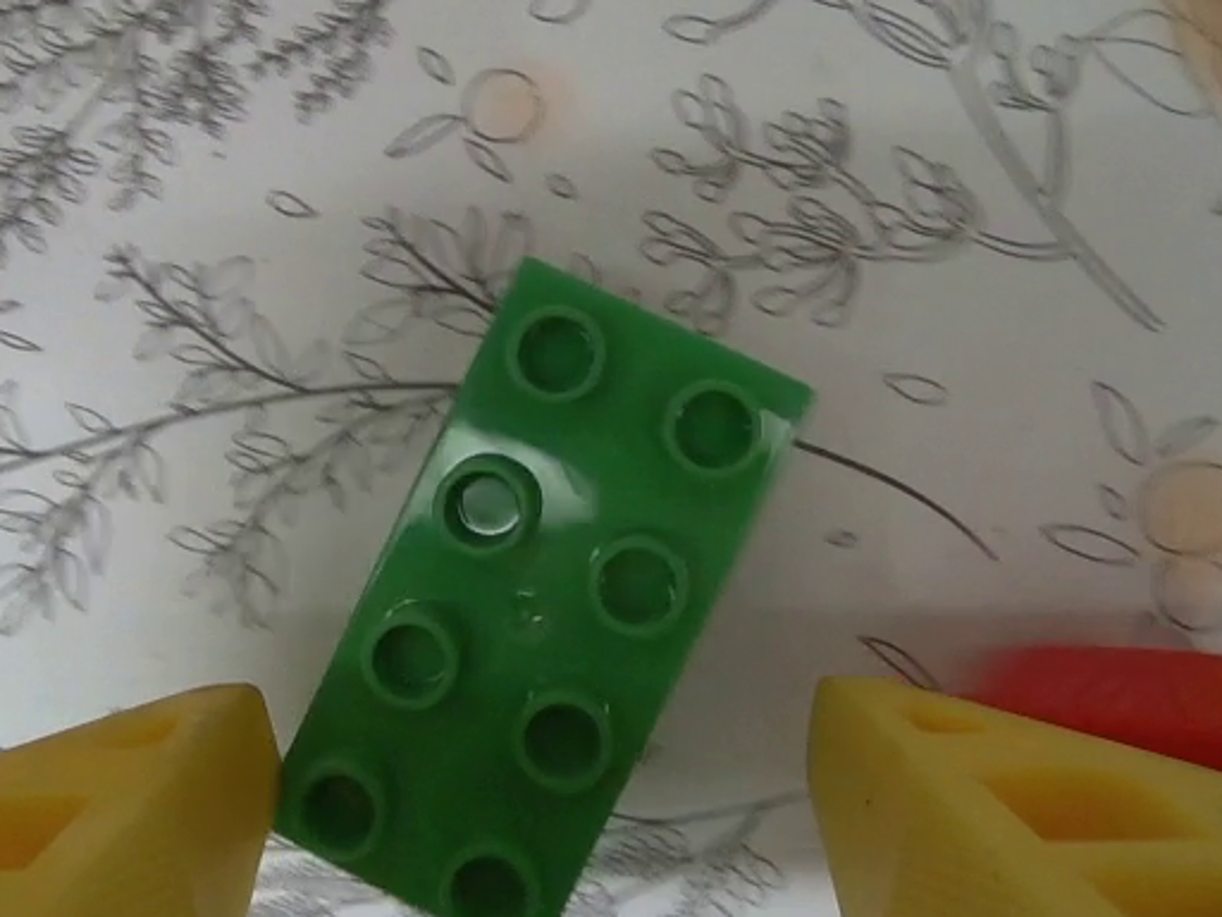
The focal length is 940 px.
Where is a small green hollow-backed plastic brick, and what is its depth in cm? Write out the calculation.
Pixel: (588, 490)
Edges: (396, 893), (670, 323)
Size in pixels = √((670 - 396)² + (893 - 323)²) = 632 px
Actual size ≈ 6.2 cm
Depth = focal length · actual size / size in pixels = 940 · 6.2 / 632 = 9.2 cm
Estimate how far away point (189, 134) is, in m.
0.11
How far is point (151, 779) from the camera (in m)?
0.07
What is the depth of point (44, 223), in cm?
11.3
